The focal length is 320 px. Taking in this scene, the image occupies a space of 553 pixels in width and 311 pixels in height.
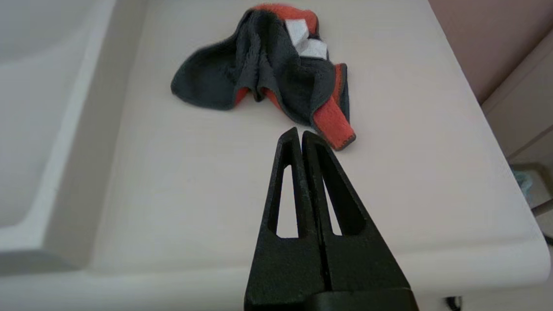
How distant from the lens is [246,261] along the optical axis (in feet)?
0.83

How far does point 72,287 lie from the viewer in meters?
0.24

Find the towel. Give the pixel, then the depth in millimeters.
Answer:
[270, 68], 323 millimeters

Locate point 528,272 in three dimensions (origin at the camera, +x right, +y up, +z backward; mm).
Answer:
(204, -94, -249)

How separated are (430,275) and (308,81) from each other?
0.20 meters

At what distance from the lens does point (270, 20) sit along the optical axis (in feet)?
1.06

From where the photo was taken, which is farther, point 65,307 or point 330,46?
point 330,46

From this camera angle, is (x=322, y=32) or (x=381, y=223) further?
(x=322, y=32)

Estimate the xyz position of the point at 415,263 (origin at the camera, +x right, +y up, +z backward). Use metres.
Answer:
(0.110, -0.086, -0.247)

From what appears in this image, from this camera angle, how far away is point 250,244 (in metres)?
0.26

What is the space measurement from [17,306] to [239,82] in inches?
10.39

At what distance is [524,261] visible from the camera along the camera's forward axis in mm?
249

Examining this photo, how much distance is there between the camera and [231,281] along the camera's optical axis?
0.809ft

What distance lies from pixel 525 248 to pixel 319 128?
7.80 inches

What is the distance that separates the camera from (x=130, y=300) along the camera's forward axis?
0.24m

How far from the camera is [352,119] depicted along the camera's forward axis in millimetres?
324

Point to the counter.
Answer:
(186, 195)

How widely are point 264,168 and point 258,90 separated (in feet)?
0.27
